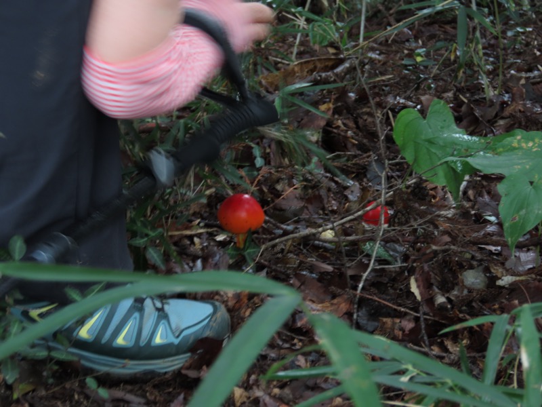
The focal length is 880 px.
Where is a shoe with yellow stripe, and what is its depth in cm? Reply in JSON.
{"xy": [135, 334], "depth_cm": 106.6}
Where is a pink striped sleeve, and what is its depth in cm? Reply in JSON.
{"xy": [153, 76], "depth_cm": 88.3}
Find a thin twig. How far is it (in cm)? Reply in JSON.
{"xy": [383, 197], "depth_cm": 114.8}
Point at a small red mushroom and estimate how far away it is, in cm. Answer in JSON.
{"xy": [240, 216], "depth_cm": 115.9}
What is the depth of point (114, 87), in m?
0.883
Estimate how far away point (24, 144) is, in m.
0.924
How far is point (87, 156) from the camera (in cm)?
96.8
